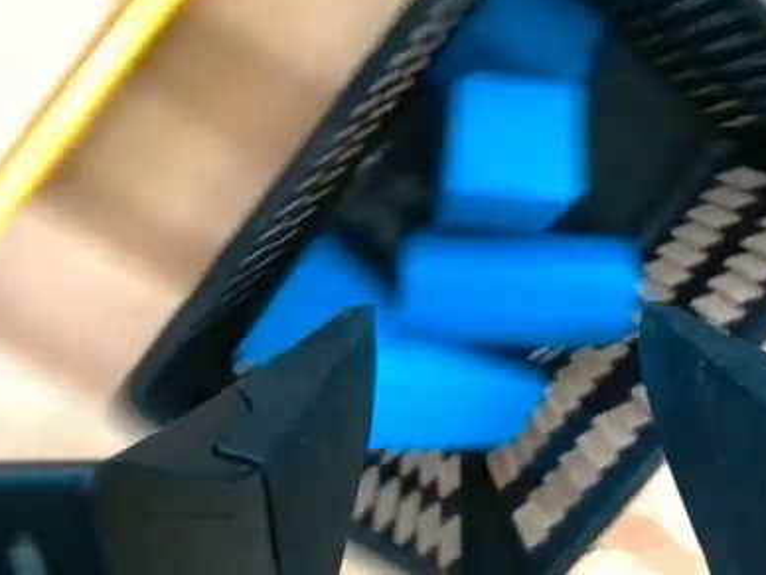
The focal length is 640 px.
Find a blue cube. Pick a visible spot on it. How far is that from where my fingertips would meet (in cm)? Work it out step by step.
Where the fingertips would meet: at (512, 330), depth: about 10.9 cm
Blue cube: at (514, 147), depth: about 14.8 cm
Ahead = object depth - fingertip depth = 14.8 - 10.9 = 3.9 cm
Right of the fingertips: about 0.4 cm
Down from the fingertips: about -3.6 cm
Total distance = sqrt(ahead^2 + right^2 + down^2) = sqrt(3.9^2 + 0.4^2 + (-3.6)^2) = 5.3 cm
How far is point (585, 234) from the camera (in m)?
0.194
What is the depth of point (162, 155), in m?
0.179
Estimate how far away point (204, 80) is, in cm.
17.6
